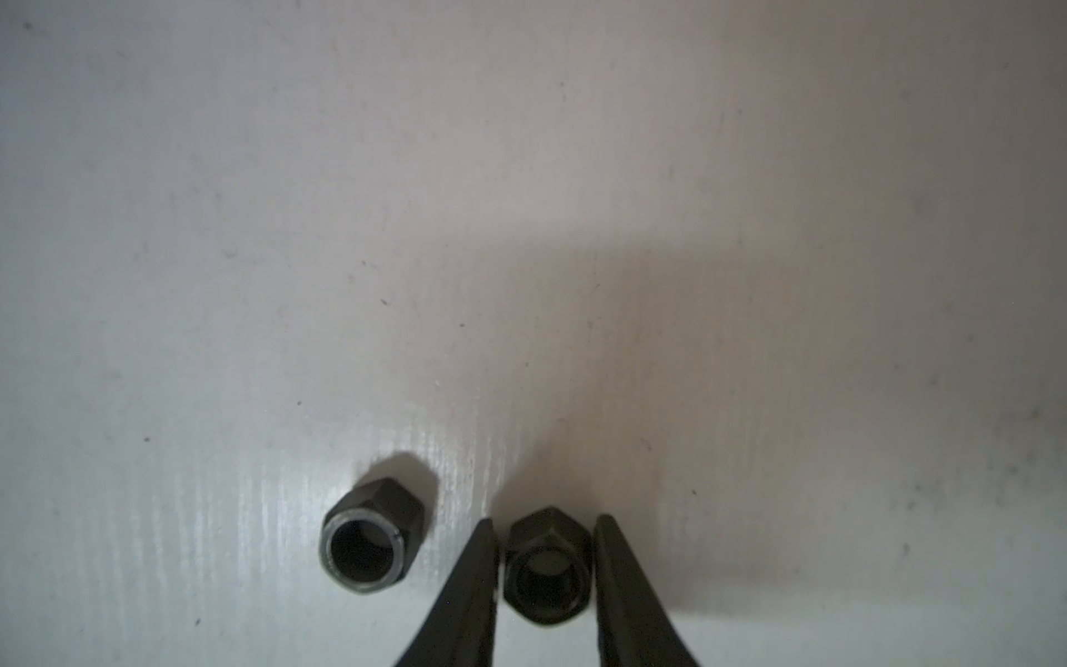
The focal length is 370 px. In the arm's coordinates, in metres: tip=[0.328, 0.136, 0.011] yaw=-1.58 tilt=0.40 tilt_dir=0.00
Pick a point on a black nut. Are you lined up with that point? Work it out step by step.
Black nut: pixel (550, 543)
Where the gripper would land: (545, 540)
Gap right in the image ~ 0.001 m
Gap up in the image ~ 0.004 m
Image right, in the arm's axes = (cos(yaw), sin(yaw)) = (cos(-1.58), sin(-1.58)) = (-0.009, -1.000)
Image up, in the arm's axes = (-sin(yaw), cos(yaw)) = (1.000, -0.009)
Move = gap right * image right + gap up * image up = 0.001 * (-0.009, -1.000) + 0.004 * (1.000, -0.009) = (0.004, -0.001) m
Goal = tip + move = (0.328, 0.136) + (0.004, -0.001) = (0.332, 0.135) m
Length of the move = sqrt(0.004**2 + (-0.001)**2) = 0.004 m
Lined up (within 0.02 m)? 0.004 < 0.02, so yes
